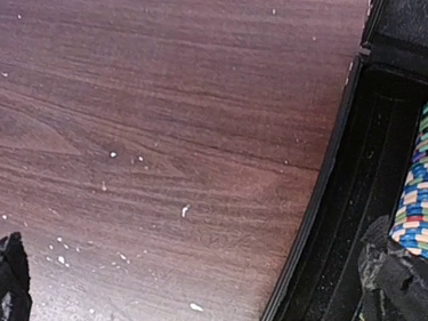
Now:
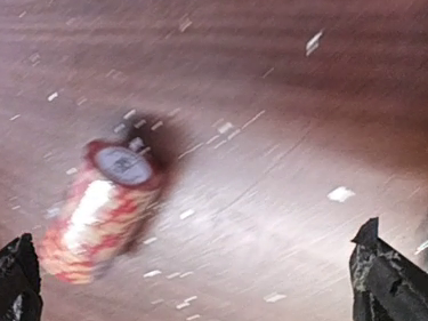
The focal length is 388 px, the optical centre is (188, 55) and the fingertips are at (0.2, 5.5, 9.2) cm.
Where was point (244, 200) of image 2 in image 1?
[132, 305]
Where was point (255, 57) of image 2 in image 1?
[147, 215]
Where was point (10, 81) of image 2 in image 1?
out of view
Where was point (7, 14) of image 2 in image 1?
out of view
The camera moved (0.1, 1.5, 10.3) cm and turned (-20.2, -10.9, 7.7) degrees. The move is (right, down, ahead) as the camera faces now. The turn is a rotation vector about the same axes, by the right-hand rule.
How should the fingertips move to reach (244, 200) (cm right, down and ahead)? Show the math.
Match in image 1: (132, 305)
Lens distortion: too large to triangulate
Estimated depth ≈ 17.1 cm
Right of the camera ≈ 2.6 cm
Down from the camera ≈ 6.7 cm
From the fingertips = (right, down, depth) − fingertips = (2.6, 6.7, 17.1) − (0.2, 5.5, 9.2) = (2.4, 1.2, 7.9) cm
Would the fingertips close on that exact spot? no
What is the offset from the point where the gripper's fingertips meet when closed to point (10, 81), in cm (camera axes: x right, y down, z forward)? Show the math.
Match in image 1: out of view, so can't triangulate
Estimated depth ≈ 23.3 cm
Right of the camera ≈ -11.5 cm
Down from the camera ≈ 1.7 cm
From the fingertips = (right, down, depth) − fingertips = (-11.5, 1.7, 23.3) − (0.2, 5.5, 9.2) = (-11.7, -3.8, 14.1) cm
Would the fingertips close on that exact spot? no
